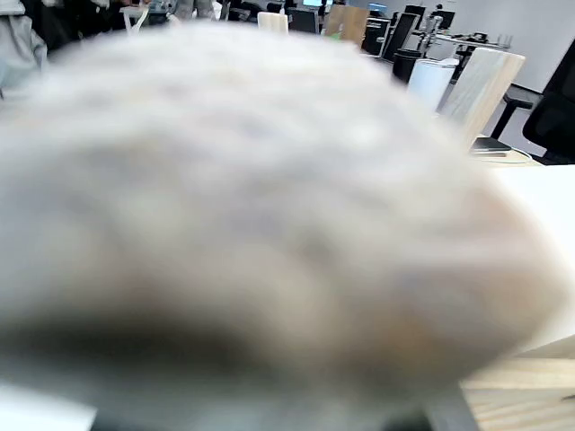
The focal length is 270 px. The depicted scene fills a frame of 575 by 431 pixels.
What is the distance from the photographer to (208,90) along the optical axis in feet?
0.22

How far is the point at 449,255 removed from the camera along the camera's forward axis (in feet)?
0.18

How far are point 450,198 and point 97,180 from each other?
0.07m

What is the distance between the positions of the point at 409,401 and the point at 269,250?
0.05m

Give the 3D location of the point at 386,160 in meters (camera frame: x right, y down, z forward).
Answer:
(0.023, -0.014, 0.062)

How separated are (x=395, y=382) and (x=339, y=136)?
0.181 ft

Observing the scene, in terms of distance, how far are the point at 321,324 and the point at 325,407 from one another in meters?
0.02

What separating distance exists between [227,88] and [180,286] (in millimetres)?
49

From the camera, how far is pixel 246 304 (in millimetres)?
50

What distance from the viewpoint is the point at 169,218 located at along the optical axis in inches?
2.00

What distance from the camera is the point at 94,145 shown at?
0.05 meters

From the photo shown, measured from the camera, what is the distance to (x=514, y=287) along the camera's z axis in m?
0.06

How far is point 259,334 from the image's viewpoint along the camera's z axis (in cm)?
5.1

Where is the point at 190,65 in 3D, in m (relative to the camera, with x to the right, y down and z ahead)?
(-0.025, -0.041, 0.071)

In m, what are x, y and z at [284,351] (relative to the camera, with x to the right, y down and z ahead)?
(0.000, 0.025, 0.052)

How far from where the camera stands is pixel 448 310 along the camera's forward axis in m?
0.05

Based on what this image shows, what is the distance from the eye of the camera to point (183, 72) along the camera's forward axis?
6.9 centimetres

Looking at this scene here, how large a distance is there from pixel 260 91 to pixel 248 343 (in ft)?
0.19
